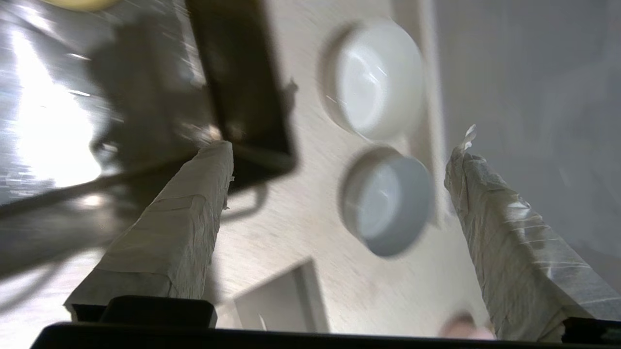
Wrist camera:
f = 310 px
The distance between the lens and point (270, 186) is 0.332 m.
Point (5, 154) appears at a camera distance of 0.361 m.
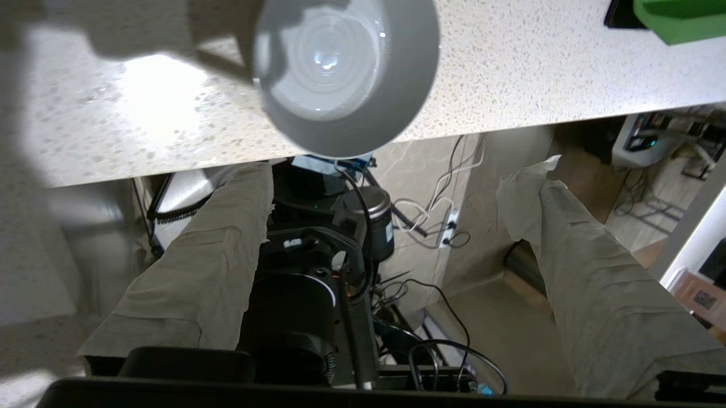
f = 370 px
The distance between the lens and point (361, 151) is 0.244 m.
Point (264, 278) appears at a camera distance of 0.332 m.
